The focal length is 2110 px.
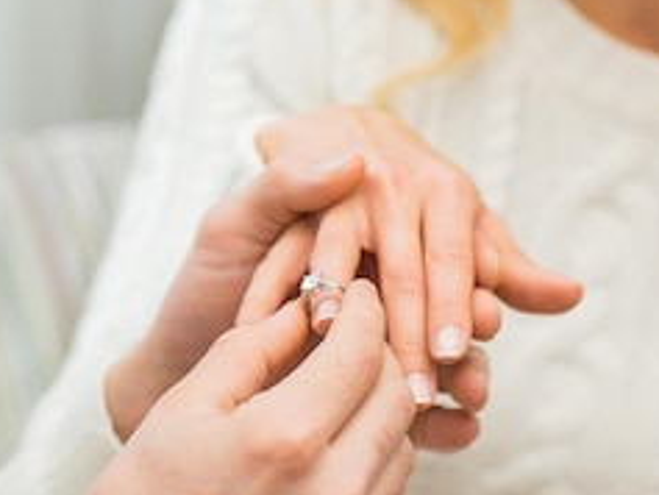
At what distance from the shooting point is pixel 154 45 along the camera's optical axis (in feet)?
9.11

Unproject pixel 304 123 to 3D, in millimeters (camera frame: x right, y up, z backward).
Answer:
(-15, 76, -1288)

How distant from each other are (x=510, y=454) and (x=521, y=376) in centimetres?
6

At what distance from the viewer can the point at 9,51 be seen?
8.38 feet

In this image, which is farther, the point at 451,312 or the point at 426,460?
the point at 426,460

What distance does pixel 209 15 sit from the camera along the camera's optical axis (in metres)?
1.57

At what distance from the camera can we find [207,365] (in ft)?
3.47

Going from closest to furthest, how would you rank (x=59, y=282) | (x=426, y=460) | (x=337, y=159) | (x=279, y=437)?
1. (x=279, y=437)
2. (x=337, y=159)
3. (x=426, y=460)
4. (x=59, y=282)

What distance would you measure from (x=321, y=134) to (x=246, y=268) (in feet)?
0.33

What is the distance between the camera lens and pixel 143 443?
1027 mm

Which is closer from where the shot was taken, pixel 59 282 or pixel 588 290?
pixel 588 290

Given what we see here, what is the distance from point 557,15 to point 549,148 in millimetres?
106

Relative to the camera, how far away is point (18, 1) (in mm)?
2545

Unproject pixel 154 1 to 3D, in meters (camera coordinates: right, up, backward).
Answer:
(-0.23, 0.32, -2.75)

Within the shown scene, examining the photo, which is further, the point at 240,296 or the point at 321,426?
the point at 240,296

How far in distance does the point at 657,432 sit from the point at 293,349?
51 centimetres

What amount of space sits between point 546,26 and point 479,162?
0.39ft

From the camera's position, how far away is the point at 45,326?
195 cm

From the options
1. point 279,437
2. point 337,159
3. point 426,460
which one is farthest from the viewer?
point 426,460

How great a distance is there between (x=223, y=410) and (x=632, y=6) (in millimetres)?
718

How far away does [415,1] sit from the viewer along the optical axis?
5.16 ft

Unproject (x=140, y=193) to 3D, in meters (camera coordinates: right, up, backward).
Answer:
(-0.14, 0.04, -1.54)

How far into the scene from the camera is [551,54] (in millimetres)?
1591
